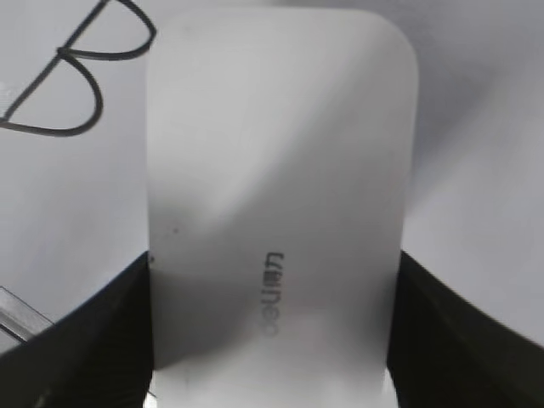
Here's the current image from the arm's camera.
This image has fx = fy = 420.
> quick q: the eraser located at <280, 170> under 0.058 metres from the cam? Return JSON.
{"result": false}
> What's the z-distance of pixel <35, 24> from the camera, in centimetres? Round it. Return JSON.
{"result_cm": 18}
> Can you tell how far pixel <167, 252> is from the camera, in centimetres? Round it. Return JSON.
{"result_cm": 10}
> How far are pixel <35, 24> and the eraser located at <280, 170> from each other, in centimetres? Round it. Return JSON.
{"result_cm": 15}
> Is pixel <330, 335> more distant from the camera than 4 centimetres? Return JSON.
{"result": true}
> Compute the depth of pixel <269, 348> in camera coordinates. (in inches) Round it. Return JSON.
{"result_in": 4}
